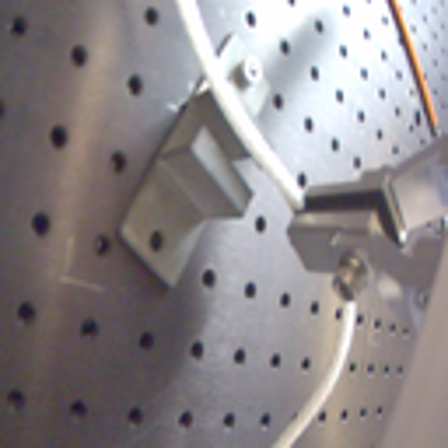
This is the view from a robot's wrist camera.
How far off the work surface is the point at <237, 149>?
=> 1.6 centimeters
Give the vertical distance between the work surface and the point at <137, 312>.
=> 0.0 centimeters
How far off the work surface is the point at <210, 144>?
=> 2.7 centimeters
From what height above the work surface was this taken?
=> 13.4 centimeters
